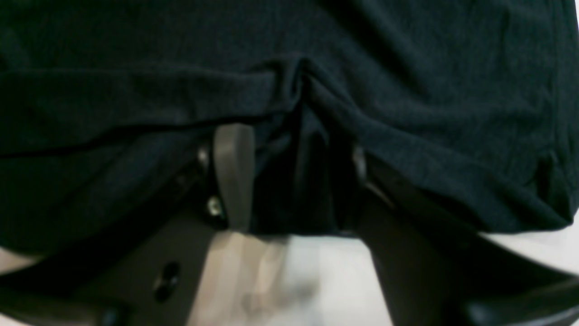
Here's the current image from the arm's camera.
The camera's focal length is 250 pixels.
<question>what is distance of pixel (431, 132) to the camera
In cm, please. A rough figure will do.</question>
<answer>Approximately 13 cm.</answer>
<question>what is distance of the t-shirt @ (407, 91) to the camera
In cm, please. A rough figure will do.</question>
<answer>Approximately 13 cm.</answer>
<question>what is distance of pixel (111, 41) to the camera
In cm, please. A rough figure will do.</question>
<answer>Approximately 13 cm.</answer>
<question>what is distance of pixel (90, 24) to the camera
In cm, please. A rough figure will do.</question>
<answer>Approximately 13 cm.</answer>
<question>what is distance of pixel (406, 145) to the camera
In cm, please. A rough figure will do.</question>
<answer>Approximately 13 cm.</answer>
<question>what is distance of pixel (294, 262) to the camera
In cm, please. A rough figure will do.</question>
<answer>Approximately 14 cm.</answer>
